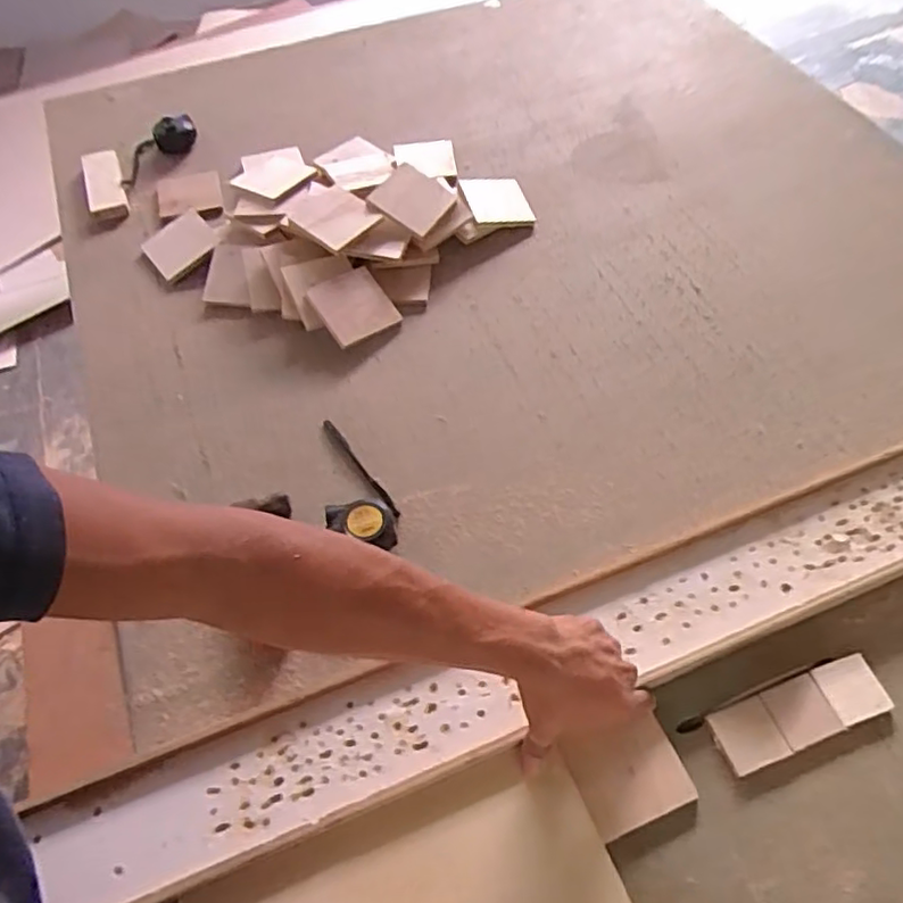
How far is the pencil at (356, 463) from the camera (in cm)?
77.4
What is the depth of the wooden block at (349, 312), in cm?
88.4
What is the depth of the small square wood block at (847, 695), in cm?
61.6
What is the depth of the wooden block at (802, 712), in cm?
60.6
